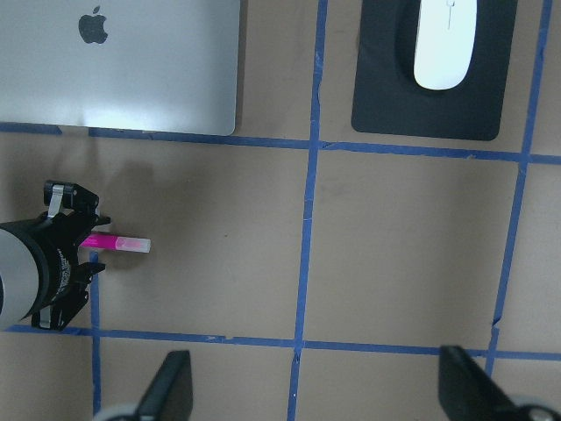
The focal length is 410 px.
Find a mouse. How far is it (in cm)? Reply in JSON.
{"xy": [447, 21], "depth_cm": 41.3}
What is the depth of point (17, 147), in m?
0.456
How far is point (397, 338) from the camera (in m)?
0.498
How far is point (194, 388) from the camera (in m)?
0.509
